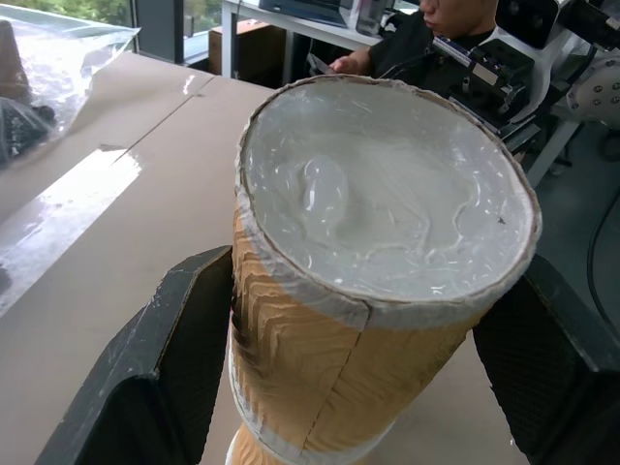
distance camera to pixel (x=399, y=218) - 7cm
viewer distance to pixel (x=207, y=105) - 53cm
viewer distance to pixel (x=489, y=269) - 6cm
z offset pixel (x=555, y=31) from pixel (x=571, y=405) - 16cm
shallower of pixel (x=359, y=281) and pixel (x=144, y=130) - pixel (x=359, y=281)
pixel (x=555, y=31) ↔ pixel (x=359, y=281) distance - 25cm
